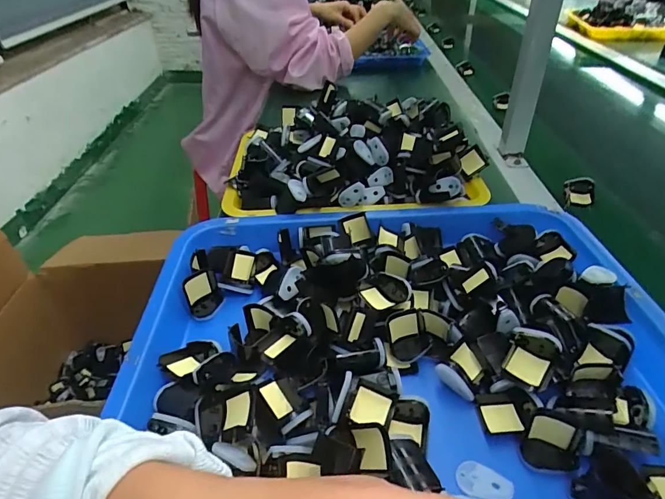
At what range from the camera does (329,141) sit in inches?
20.37

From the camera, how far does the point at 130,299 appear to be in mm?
1111

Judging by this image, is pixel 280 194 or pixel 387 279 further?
pixel 280 194

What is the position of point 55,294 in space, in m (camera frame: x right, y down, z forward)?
(-0.697, 0.112, 1.070)

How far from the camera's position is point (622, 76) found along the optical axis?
134.8cm

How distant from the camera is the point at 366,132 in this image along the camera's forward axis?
53.6cm

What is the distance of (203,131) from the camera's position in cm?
111.5

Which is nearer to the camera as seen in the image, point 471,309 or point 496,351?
point 496,351

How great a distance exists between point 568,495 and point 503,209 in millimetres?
286

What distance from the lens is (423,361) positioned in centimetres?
36.2

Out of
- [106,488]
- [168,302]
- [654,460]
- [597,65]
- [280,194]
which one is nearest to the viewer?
[106,488]

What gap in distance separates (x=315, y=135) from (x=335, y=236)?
0.520ft

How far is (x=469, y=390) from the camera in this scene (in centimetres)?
33.0

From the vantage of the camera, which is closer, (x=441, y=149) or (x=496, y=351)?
(x=496, y=351)

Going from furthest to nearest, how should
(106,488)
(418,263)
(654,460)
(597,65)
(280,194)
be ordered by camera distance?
(597,65) → (280,194) → (418,263) → (654,460) → (106,488)

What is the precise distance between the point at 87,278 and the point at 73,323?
0.169m

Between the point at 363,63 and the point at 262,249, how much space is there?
0.717 meters

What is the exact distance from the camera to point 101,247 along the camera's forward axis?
1.062 metres

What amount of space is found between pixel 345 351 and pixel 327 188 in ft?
0.735

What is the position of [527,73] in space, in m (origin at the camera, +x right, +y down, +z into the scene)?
(0.268, -0.243, 0.585)

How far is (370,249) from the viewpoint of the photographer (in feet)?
1.484

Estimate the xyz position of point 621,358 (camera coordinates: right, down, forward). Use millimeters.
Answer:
(239, 90, 355)

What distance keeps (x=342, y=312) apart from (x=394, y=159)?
22.1cm
